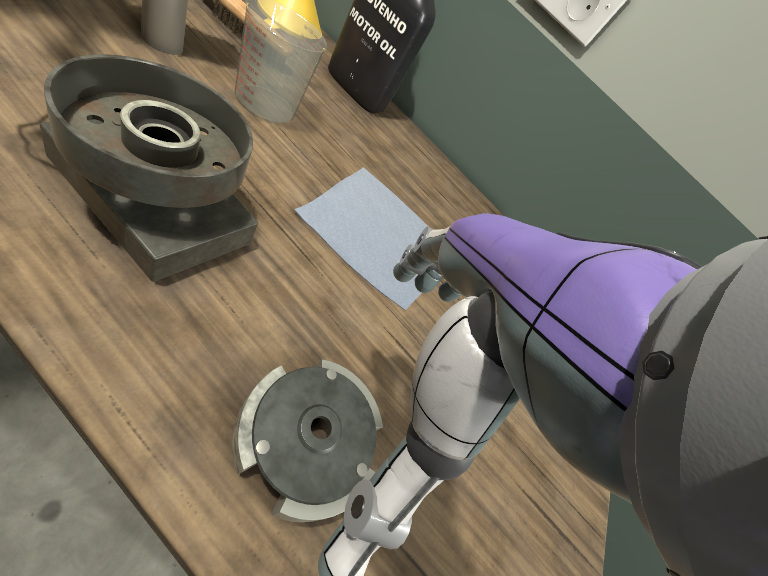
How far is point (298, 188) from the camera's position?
0.39 metres

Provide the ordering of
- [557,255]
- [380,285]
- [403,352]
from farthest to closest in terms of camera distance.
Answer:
1. [380,285]
2. [403,352]
3. [557,255]

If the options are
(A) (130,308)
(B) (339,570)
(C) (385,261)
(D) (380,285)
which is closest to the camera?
(B) (339,570)

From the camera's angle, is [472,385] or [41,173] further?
[41,173]

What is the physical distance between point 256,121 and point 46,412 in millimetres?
926

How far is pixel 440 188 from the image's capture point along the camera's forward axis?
0.56 metres

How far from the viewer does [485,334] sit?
86 millimetres

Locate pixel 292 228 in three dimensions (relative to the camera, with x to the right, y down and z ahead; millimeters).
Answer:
(-92, -60, 350)

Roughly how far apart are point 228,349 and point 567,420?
0.24 meters

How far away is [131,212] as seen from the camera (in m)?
0.24

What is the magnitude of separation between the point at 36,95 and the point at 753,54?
0.73m

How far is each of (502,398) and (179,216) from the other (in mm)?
261

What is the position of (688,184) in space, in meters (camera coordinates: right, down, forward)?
(0.420, -0.143, 0.478)

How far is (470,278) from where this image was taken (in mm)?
104

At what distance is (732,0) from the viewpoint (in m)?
0.39

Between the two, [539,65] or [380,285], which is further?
[539,65]

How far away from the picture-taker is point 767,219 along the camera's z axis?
0.45 meters

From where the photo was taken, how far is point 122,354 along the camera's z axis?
219mm

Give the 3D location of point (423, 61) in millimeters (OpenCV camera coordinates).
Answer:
(68, -392, 601)

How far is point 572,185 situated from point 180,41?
0.57 meters

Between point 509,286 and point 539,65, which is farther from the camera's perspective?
point 539,65

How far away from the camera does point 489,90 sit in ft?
1.85

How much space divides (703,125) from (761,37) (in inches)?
3.66
